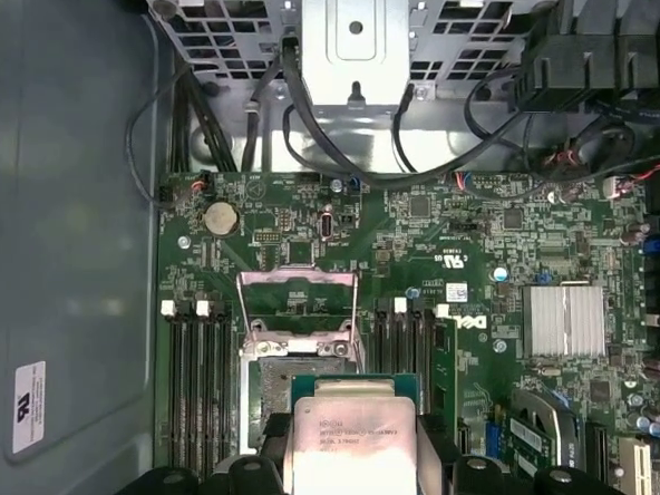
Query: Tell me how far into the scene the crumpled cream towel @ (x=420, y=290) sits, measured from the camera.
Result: I don't see any crumpled cream towel in this image.
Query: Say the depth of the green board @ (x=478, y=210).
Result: Maybe 27.6 centimeters.
